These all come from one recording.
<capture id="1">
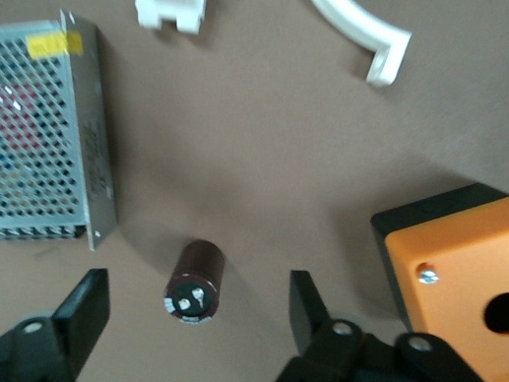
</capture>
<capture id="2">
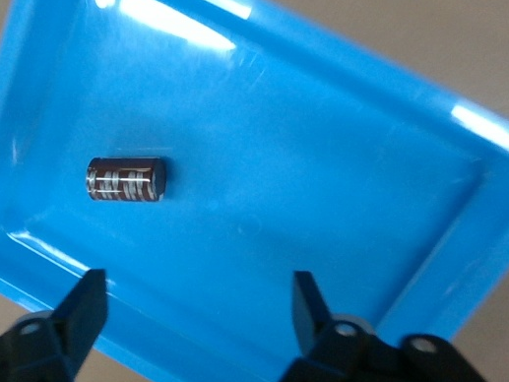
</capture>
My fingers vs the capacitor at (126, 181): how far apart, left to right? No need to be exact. left 0.05 m
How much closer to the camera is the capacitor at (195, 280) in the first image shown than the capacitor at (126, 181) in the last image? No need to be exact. 0.04 m
